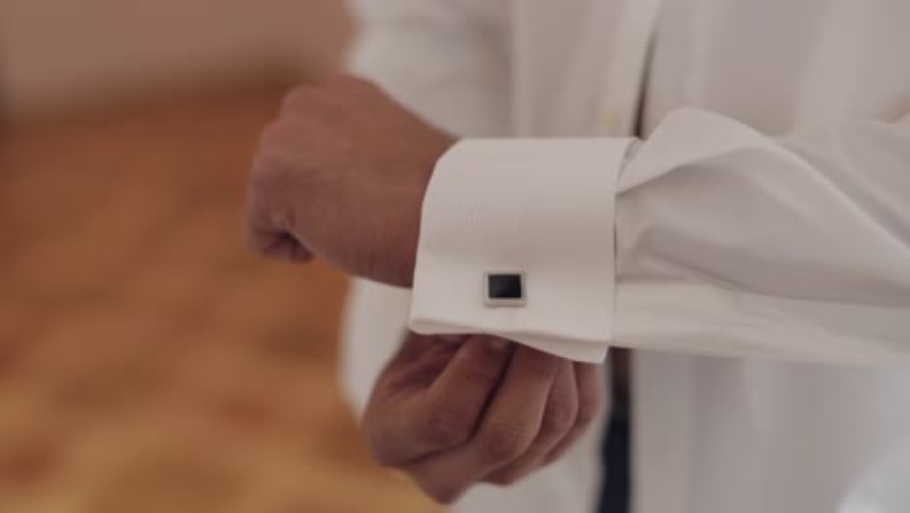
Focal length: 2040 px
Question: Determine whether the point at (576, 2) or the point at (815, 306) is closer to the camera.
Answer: the point at (815, 306)

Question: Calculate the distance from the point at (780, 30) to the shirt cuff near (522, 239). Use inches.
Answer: 6.1 inches

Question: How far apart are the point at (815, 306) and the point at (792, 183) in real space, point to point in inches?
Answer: 2.2 inches

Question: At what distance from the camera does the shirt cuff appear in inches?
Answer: 33.8 inches

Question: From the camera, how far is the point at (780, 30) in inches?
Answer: 35.5 inches

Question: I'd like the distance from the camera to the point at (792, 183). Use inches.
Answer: 32.3 inches

